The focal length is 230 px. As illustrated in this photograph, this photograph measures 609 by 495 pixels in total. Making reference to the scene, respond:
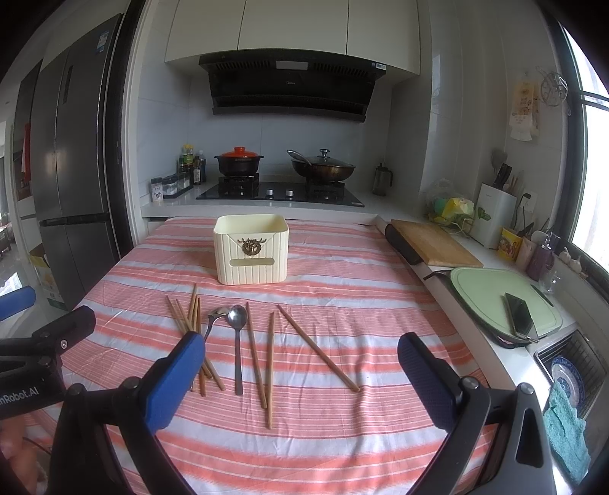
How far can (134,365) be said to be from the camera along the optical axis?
0.285m

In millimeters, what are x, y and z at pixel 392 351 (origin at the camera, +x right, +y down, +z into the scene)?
(163, 156, 371)

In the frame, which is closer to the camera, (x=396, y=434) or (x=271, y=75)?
(x=396, y=434)

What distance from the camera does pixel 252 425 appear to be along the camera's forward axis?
9.58 inches

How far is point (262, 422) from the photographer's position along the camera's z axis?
24.9 cm

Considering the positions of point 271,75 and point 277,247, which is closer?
point 277,247

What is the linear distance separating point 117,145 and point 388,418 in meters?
1.165

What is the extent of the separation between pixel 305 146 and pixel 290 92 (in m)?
0.357

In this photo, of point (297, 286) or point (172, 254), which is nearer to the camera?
point (297, 286)

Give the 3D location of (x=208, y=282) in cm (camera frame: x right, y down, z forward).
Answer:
(-21.1, 4.5, 51.0)

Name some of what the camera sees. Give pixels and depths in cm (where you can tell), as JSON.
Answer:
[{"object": "sink", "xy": [592, 359]}, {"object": "phone", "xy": [517, 313]}, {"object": "wooden cutting board", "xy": [433, 243], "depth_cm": 62.7}, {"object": "cream square utensil holder", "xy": [251, 249], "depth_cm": 47.8}]

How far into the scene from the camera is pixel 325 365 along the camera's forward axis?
34.4cm

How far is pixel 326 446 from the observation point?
0.731 ft

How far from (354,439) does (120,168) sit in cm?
110.8

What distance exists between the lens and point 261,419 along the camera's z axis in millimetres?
253

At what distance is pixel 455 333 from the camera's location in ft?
1.304

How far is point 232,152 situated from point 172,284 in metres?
0.816

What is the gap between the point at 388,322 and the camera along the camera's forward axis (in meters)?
0.435
